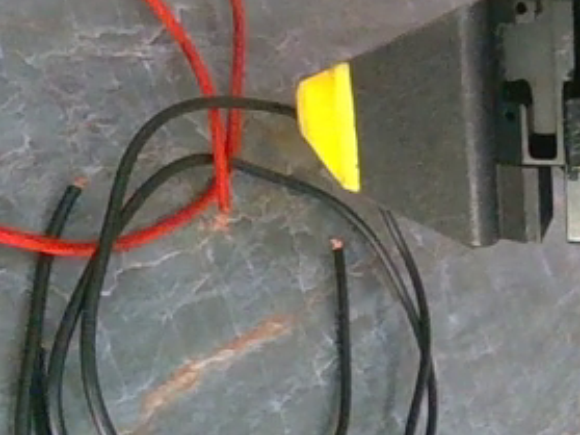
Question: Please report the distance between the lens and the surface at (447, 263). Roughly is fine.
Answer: I'd say 30 centimetres.

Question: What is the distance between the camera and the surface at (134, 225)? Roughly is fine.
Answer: Estimated at 21 centimetres.

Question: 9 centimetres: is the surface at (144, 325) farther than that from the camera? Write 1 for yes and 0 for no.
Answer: 1

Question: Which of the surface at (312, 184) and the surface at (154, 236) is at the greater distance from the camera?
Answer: The surface at (312, 184) lies farther out.

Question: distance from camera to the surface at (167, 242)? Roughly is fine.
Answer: Depth: 22 centimetres.

